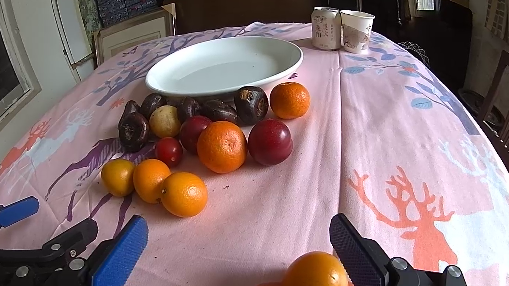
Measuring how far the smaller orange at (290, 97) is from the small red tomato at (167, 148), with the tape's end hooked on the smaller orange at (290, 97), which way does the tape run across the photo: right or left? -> Left
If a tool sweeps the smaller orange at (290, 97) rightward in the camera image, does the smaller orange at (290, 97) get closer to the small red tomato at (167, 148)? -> No
